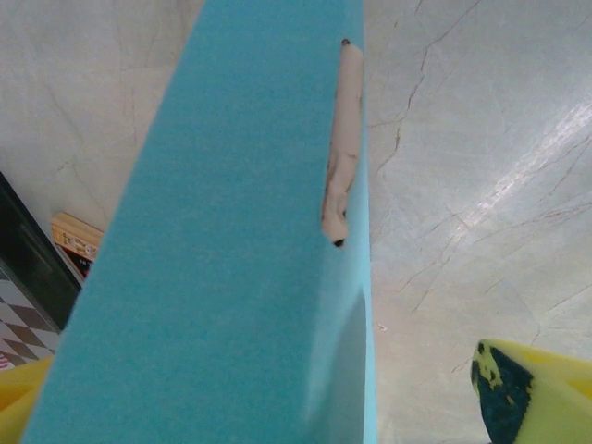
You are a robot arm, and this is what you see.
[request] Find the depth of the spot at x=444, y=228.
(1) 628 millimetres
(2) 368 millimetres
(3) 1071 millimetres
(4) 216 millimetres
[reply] (4)
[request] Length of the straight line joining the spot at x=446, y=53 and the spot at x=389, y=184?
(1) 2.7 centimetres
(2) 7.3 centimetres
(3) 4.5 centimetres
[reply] (2)
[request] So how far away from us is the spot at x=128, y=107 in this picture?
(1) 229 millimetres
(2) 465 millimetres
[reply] (1)
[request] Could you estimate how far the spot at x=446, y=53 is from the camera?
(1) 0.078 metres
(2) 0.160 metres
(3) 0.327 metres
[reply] (2)
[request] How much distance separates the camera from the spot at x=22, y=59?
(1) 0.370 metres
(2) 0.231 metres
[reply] (2)
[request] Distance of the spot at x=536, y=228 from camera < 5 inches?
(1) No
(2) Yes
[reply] (1)
